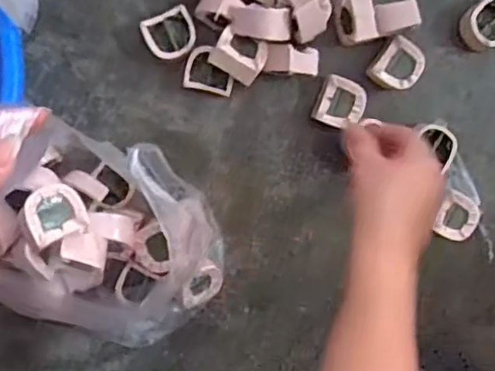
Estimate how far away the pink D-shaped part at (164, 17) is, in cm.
57.9
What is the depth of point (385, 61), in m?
0.59
